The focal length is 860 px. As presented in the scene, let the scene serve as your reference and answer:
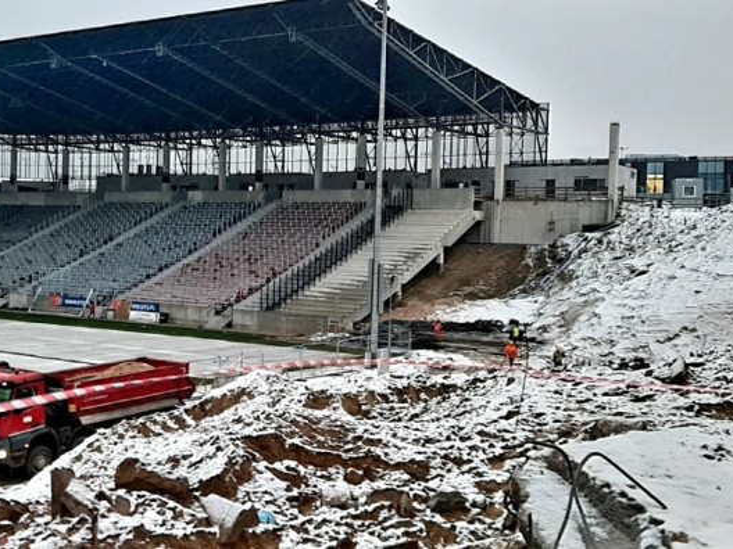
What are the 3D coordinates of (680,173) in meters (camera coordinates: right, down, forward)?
(28.30, -9.06, 77.07)

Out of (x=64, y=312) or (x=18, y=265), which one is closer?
(x=64, y=312)

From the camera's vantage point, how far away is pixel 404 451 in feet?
46.6

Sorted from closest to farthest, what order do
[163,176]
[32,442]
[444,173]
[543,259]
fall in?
[32,442] < [543,259] < [444,173] < [163,176]

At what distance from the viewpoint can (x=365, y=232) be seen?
4482cm

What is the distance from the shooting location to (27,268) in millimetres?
54304

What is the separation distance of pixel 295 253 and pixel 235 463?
109 ft

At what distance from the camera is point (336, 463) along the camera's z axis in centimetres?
1333

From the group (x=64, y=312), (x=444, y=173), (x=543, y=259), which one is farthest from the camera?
(x=444, y=173)

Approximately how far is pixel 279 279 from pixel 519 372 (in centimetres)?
2154

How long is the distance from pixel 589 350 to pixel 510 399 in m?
7.10

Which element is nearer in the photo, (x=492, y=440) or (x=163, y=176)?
(x=492, y=440)

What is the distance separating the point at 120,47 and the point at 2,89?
15.5 metres

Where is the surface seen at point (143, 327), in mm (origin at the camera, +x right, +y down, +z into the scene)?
(-10055, 2414, 39206)

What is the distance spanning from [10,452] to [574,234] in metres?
30.1

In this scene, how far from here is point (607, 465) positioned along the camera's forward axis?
9008mm

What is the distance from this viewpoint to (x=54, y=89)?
53793 mm

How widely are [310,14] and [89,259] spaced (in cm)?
2417

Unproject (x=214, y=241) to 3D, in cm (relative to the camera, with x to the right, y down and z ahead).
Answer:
(-891, -191, 5081)

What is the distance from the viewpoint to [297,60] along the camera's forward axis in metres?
43.0

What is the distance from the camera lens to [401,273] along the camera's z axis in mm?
38412

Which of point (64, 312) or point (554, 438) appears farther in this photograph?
point (64, 312)

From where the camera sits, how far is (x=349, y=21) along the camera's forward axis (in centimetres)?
3684
